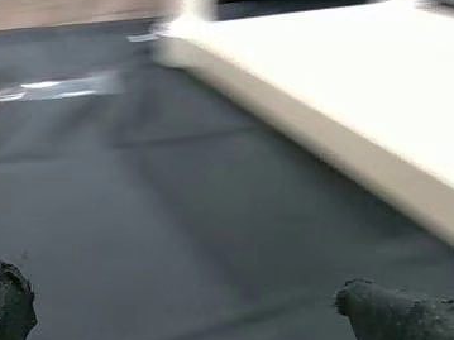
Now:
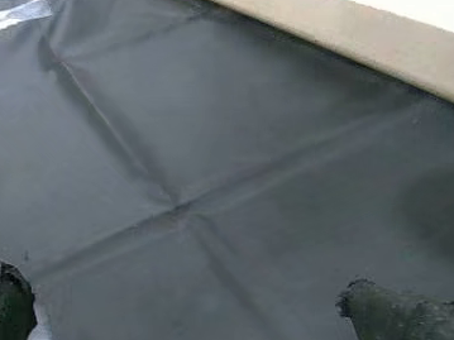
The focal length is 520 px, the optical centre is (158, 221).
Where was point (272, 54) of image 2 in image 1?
[316, 183]
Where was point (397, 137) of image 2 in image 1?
[426, 286]
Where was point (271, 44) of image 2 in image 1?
[314, 173]
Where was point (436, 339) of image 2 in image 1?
on the gripper
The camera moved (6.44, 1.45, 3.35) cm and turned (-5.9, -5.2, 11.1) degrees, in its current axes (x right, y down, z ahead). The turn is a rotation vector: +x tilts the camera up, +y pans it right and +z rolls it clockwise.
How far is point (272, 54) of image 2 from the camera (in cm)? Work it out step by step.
Match in image 1: (316, 183)
Lens distortion: small
Without the rotation = (316, 183) rotated by (5.9, 5.2, -11.1) degrees = (356, 91)
Parallax in x = 356 - 272 = 84 px
Pixels from centre = 356 - 158 = 198 px
Depth = (focal length * move right - pixels from centre * move ahead) / parallax = (520 * 6.44 - 198 * 3.35) / 84 = (3348.8 - 663.3) / 84 = 2685.5 / 84 = 32.0 cm
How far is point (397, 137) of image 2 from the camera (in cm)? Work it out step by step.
Match in image 1: (426, 286)
Lens distortion: small
Without the rotation = (426, 286) rotated by (5.9, 5.2, -11.1) degrees = (491, 174)
Parallax in x = 491 - 397 = 94 px
Pixels from centre = 491 - 158 = 333 px
Depth = (focal length * move right - pixels from centre * move ahead) / parallax = (520 * 6.44 - 333 * 3.35) / 94 = (3348.8 - 1115.55) / 94 = 2233.25 / 94 = 23.8 cm
